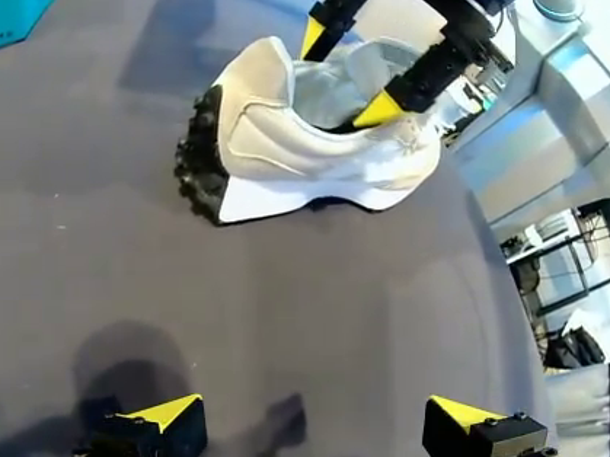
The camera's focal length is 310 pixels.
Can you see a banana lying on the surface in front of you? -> No, there isn't one.
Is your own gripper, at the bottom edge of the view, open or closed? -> Open
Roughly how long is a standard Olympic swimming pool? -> An Olympic swimming pool is 50 metres long.
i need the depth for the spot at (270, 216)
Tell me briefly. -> The range from the camera to the spot at (270, 216) is 9.6 inches.
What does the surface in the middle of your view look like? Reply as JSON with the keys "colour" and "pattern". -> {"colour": "grey", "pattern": "plain"}
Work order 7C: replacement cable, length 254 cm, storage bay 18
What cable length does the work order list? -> 254 cm
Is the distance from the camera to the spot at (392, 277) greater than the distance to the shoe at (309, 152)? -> Yep.
